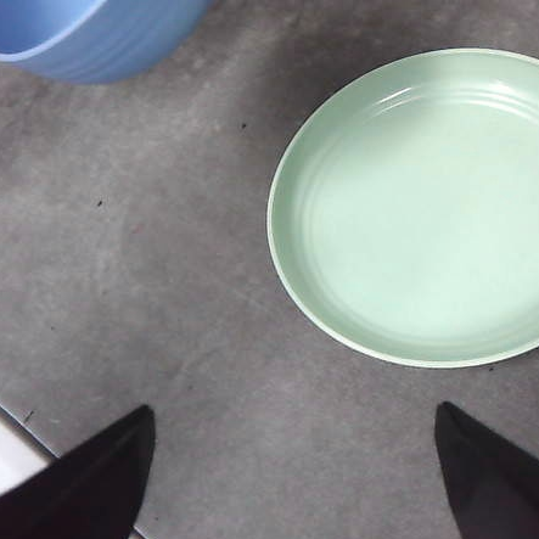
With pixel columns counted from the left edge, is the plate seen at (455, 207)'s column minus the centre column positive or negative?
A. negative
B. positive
B
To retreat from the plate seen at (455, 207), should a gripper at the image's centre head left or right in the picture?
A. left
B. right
A
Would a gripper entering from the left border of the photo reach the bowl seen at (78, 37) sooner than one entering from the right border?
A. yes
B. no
A
